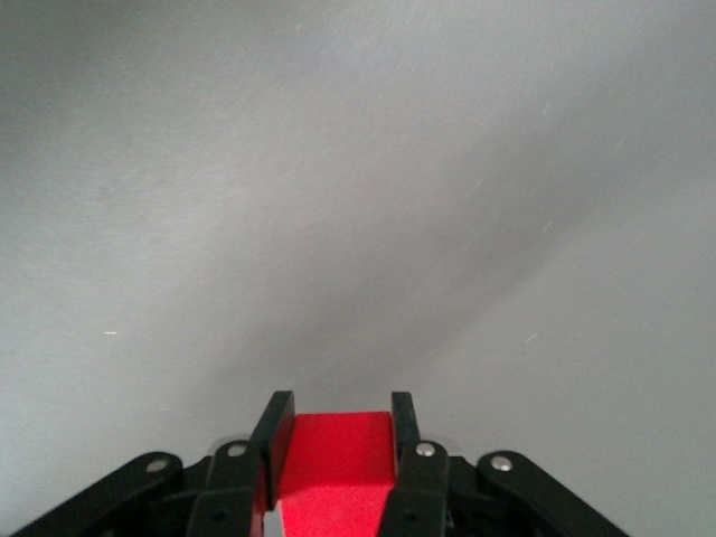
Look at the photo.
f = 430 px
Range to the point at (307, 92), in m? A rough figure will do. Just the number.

0.24

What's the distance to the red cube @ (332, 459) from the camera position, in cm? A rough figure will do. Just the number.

13

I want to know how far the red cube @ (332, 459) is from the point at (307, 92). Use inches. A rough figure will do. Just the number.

7

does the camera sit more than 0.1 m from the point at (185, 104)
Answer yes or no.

Yes

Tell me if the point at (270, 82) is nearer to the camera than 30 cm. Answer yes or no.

Yes

